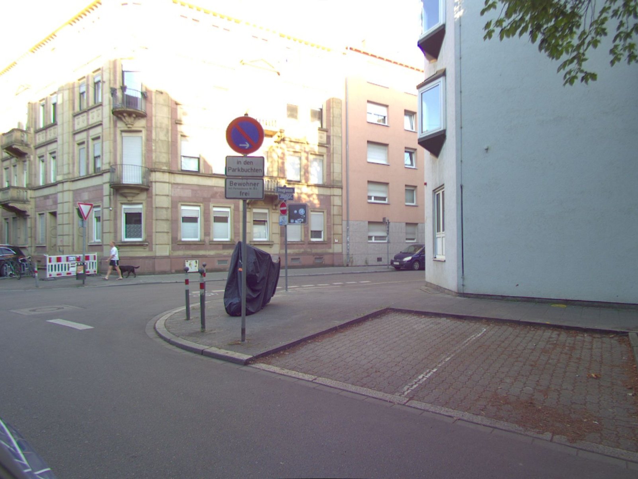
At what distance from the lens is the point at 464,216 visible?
32.4 feet

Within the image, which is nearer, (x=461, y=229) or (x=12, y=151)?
(x=461, y=229)

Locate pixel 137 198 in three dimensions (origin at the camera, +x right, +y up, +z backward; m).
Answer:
(-8.95, 1.95, -19.82)

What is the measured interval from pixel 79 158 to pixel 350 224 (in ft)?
53.8

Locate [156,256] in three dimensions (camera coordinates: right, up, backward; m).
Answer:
(-8.10, -0.81, -19.99)

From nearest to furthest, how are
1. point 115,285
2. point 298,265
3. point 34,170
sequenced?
point 115,285
point 298,265
point 34,170

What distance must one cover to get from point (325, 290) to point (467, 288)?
503 centimetres

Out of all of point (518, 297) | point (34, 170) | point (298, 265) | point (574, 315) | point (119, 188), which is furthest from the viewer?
point (34, 170)

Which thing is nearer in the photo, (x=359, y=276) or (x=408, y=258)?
(x=359, y=276)

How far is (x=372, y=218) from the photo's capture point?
27.4 m

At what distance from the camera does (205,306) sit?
960cm

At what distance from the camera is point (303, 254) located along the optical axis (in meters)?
24.6

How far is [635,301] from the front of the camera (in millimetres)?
7865

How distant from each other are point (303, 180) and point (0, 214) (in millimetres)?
22964

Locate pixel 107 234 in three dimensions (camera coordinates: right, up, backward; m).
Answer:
(-10.59, 0.27, -20.13)

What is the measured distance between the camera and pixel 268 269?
896cm

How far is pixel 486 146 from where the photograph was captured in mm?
9615

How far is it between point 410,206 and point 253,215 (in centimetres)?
1236

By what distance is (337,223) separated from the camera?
25.8 m

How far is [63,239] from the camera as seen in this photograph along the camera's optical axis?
2321cm

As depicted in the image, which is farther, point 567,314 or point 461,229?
point 461,229

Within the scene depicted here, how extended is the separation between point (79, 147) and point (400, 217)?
2064 centimetres

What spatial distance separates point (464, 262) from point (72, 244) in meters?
21.7
